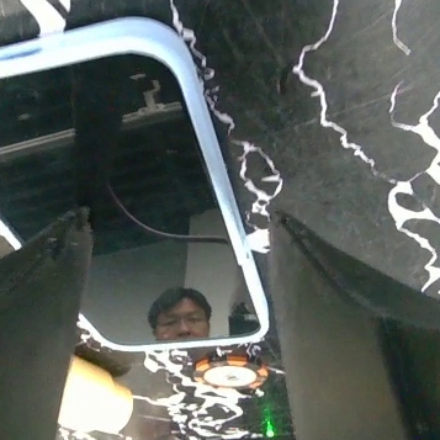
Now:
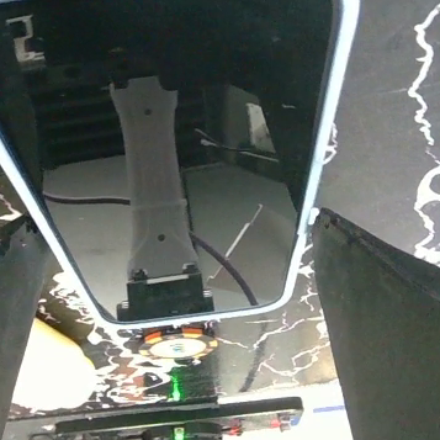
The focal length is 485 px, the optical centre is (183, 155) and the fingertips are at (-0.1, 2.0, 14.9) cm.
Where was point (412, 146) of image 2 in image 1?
[355, 168]
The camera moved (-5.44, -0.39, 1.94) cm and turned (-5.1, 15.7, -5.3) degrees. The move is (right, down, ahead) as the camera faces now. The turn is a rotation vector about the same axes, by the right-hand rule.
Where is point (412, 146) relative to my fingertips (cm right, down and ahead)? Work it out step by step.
Match in image 1: (355, 168)
Lens distortion: small
With the camera's turn undone = (355, 168) rotated by (5.1, -15.7, 5.3) degrees = (216, 134)
Shift in x = 216 - 412 = -196 px
Pixels from centre = 216 - 183 = 33 px
Depth = (focal length × move right - pixels from centre × move ahead) / shift = (485 × (-5.44) - 33 × 1.94) / (-196) = (-2638.4 - 64.02) / (-196) = -2702.42 / (-196) = 13.8 cm
Right of the camera = (x - centre x) × depth / focal length = (412 - 183) × 13.8 / 485 = 6.5 cm
Down from the camera = (y - centre y) × depth / focal length = (146 - 155) × 13.8 / 485 = -0.3 cm
Offset = (right, down, depth) - fingertips = (6.5, -0.3, 13.8) - (-0.1, 2.0, 14.9) = (6.6, -2.3, -1.1) cm
Between the fingers? no
